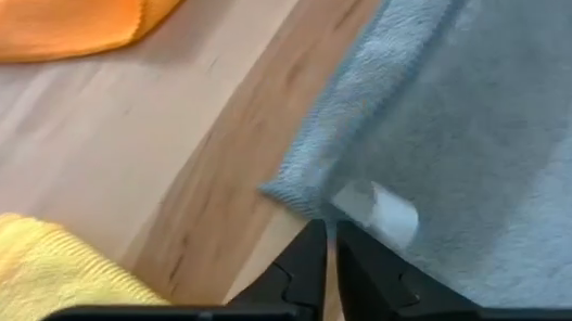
Distance, the surface at x=47, y=171 to the surface at x=121, y=100?
Options: 14.9 cm | 28.1 cm | 4.2 cm | 7.9 cm
4.2 cm
How far does the camera sit from the surface at x=121, y=100?
Options: 146.8 cm | 69.7 cm | 15.7 cm | 33.1 cm
15.7 cm
Now find how far the surface at x=62, y=144 is from the surface at x=49, y=104.
1.9 cm.
